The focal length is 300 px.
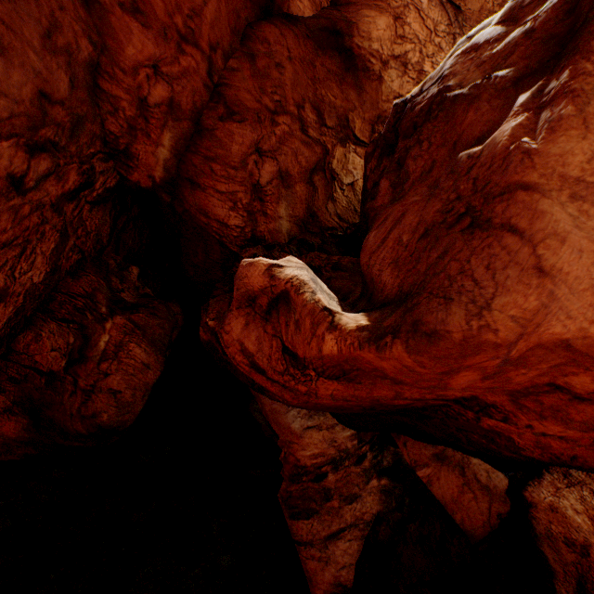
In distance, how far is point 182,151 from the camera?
44.3 ft

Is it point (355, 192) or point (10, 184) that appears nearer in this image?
point (10, 184)

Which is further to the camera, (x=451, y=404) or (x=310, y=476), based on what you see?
(x=310, y=476)

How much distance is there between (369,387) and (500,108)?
5120 mm

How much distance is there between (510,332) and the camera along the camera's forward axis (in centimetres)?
336

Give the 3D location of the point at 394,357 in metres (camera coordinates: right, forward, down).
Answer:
(1.39, 4.20, 0.86)

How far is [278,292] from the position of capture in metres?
5.79

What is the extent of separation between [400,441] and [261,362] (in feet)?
24.7

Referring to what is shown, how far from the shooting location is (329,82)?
12352 mm

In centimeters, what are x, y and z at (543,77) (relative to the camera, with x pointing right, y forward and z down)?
(351, 423, -313)

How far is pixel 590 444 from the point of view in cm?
589

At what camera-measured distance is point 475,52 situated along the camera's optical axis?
575cm

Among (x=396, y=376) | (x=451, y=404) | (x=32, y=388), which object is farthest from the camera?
(x=32, y=388)

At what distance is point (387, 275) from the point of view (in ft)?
16.7

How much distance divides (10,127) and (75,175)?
268cm

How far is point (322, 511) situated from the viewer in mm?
10750

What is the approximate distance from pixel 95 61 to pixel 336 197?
1043 centimetres

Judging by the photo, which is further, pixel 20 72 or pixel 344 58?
pixel 344 58

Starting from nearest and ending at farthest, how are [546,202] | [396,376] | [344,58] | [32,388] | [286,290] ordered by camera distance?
1. [546,202]
2. [396,376]
3. [286,290]
4. [32,388]
5. [344,58]

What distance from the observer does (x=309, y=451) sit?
11258mm

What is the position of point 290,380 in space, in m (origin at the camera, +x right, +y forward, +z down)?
(-0.15, 6.31, 1.76)

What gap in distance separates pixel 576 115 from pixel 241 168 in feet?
36.7

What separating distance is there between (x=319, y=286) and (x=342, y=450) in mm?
8614
